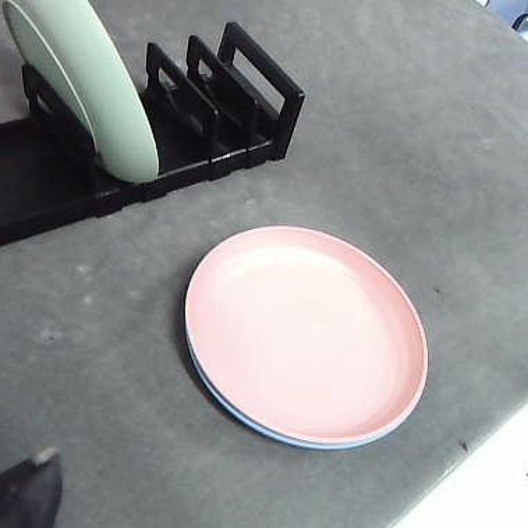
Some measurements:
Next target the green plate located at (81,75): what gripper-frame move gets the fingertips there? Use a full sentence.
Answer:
The three-part move needed to put the fingertips on the green plate located at (81,75) is 5.7 in to the left, 2.8 in up and 13.4 in forward.
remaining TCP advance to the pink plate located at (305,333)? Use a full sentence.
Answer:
The pink plate located at (305,333) lies ahead of the gripper tips, along the gripper axis, by 15.0 in.
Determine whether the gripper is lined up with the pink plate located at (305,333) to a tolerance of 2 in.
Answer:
No
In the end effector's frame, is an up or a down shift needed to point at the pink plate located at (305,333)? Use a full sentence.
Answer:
To aim directly at the pink plate located at (305,333), the end effector must shift, in its own frame, down.
